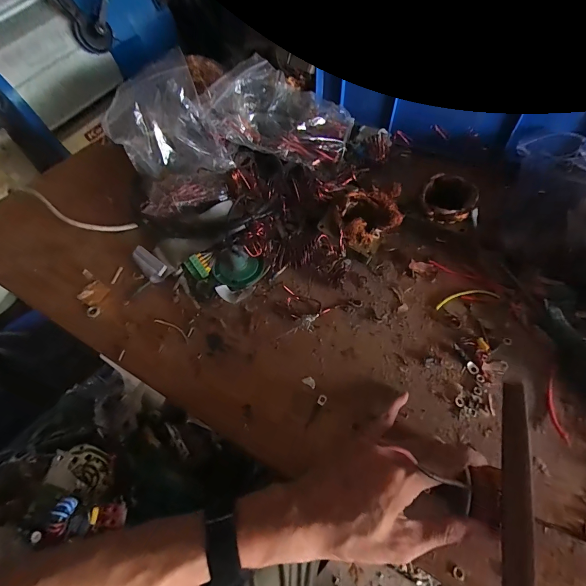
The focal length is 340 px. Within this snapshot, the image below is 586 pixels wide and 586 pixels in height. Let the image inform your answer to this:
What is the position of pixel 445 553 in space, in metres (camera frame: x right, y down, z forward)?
(0.126, 0.216, 0.282)

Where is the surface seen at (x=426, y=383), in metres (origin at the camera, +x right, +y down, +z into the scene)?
(0.140, 0.096, 0.359)

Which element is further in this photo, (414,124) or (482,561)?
(414,124)

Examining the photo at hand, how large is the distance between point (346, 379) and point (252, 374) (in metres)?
0.103

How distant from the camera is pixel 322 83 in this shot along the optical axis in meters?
0.577

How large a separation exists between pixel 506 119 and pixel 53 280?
27.38 inches

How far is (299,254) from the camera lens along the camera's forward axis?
0.442 metres

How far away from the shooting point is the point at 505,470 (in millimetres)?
255

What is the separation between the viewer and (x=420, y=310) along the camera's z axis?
1.346 feet

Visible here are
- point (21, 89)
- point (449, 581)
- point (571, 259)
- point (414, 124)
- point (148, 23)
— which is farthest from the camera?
point (148, 23)

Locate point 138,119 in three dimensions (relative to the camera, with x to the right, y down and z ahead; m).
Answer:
(-0.206, -0.231, 0.454)

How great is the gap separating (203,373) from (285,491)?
154mm

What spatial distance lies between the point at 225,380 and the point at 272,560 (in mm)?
171

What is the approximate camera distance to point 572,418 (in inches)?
13.26

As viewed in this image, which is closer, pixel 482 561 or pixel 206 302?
pixel 482 561

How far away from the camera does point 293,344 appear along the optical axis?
0.388 meters

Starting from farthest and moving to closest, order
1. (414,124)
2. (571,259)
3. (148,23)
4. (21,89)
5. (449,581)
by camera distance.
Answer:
(148,23) > (21,89) > (414,124) > (571,259) > (449,581)

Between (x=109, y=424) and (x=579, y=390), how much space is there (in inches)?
27.09

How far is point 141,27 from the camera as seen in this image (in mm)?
775

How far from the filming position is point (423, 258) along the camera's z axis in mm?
454

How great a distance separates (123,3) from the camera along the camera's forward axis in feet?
2.362

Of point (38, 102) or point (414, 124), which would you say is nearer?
point (414, 124)

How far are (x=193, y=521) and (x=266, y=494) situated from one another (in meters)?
0.058
